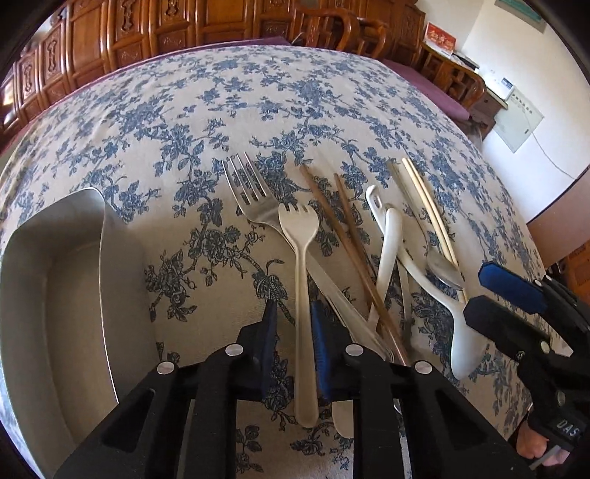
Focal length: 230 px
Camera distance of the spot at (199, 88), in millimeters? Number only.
233
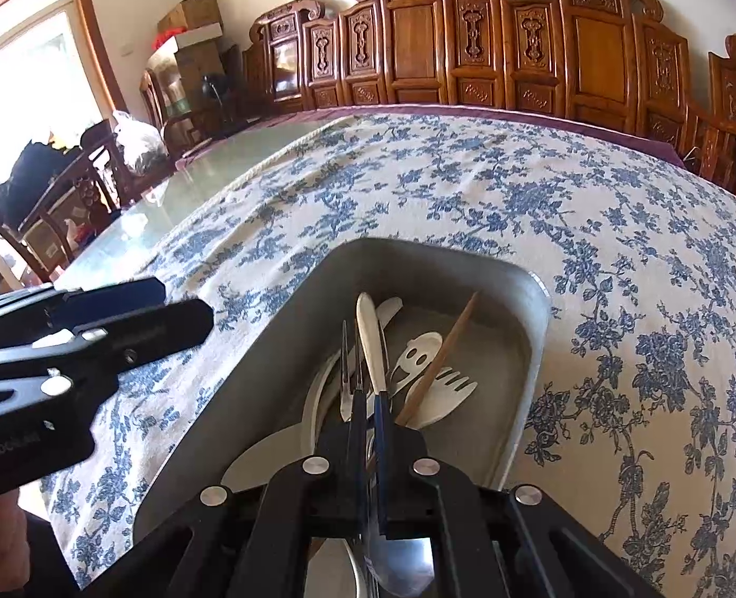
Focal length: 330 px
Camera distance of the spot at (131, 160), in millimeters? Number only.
1324
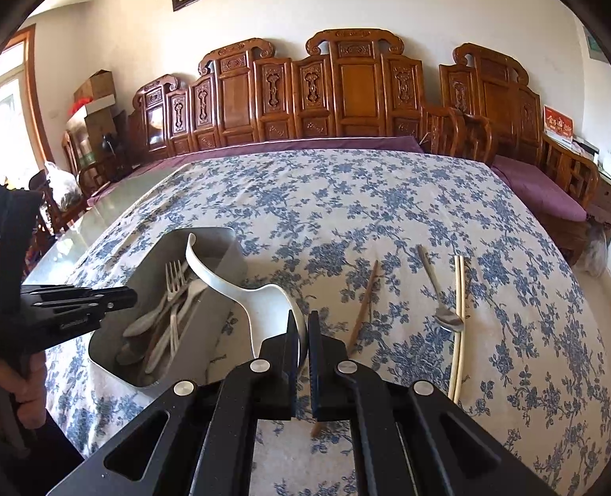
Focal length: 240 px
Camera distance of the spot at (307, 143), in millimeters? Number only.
1137
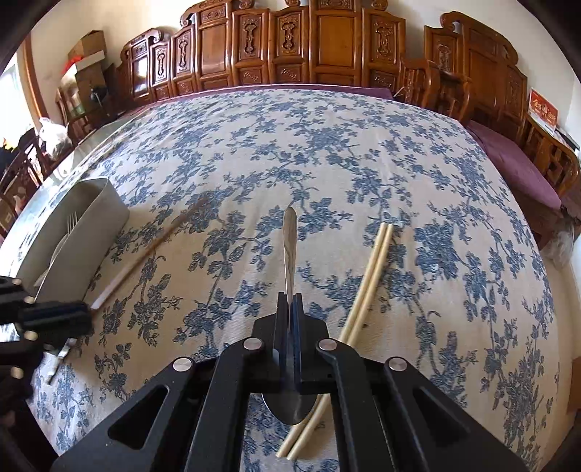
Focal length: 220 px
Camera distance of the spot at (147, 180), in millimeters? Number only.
264
